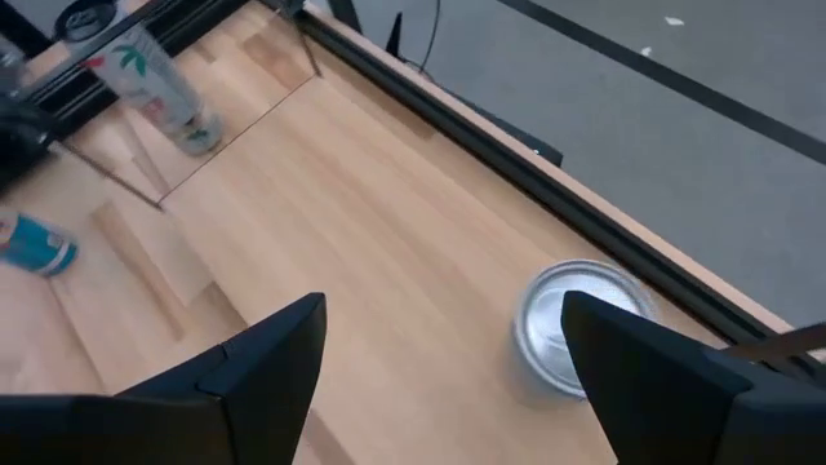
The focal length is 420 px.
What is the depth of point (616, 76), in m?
1.459
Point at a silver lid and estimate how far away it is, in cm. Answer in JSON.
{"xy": [589, 277], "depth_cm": 16.7}
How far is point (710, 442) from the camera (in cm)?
6.1
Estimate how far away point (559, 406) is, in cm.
26.4
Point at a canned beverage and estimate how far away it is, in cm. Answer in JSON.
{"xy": [39, 247], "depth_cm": 40.0}
